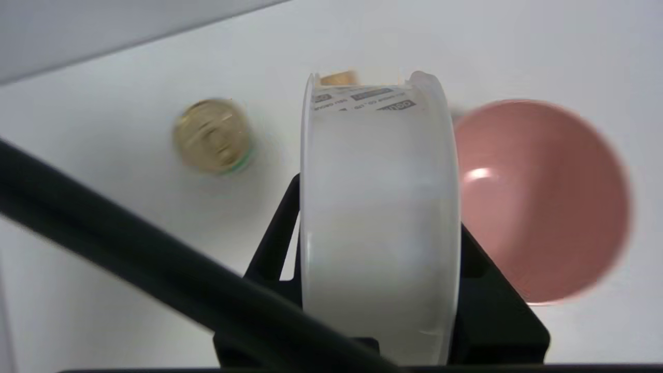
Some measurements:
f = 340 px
[request] What's the depth to the bowl?
Options: 16 cm | 9 cm | 29 cm | 52 cm
[reply] 29 cm
[request] Looking at the tin, how wide is it?
Options: 7 cm | 15 cm
[reply] 7 cm
[request] Could you estimate how far the tin is from the camera?
Options: 16 cm | 9 cm | 30 cm
[reply] 30 cm
